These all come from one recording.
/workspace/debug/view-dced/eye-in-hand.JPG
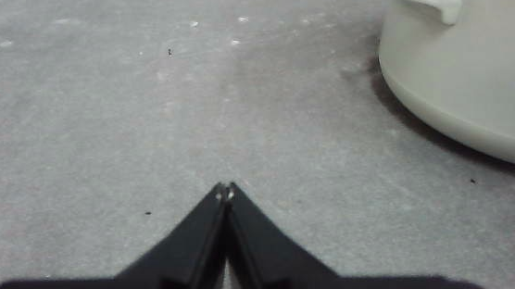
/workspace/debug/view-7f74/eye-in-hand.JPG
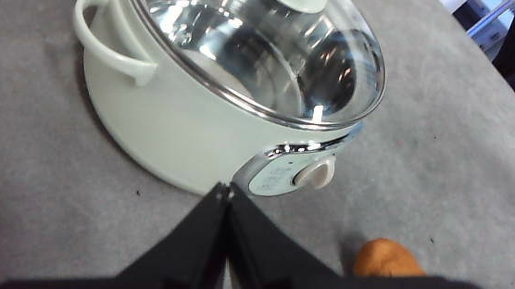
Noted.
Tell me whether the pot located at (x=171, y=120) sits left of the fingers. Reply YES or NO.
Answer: YES
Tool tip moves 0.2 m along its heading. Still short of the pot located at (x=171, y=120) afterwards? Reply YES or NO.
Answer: NO
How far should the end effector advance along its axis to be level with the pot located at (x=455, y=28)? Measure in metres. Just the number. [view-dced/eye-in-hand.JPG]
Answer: 0.152
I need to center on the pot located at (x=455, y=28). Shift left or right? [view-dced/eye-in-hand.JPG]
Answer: right
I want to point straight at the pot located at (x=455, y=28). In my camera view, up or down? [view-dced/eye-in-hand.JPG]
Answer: up
